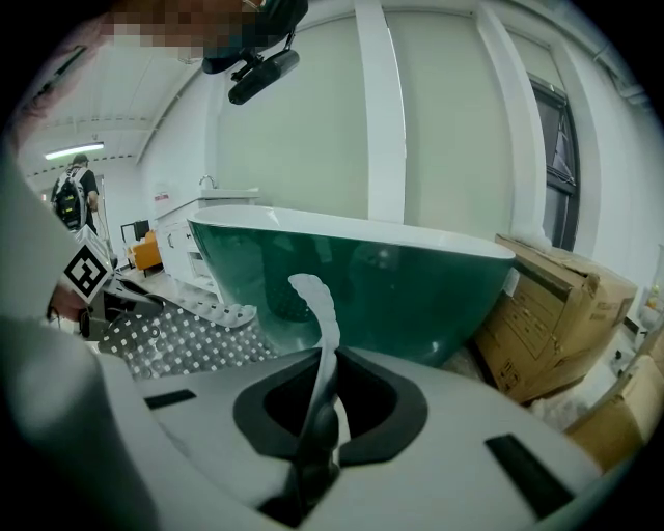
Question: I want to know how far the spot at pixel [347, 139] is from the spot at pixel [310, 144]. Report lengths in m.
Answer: Approx. 0.282 m

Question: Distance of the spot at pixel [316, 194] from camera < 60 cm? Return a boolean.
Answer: False

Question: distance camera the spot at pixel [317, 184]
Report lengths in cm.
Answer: Approx. 109.2 cm

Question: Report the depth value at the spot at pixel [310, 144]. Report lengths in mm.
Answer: Approx. 1003 mm

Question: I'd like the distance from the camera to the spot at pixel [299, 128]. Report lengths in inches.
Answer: Approx. 38.4 in

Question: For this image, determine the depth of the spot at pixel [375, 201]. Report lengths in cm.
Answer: Approx. 88.6 cm

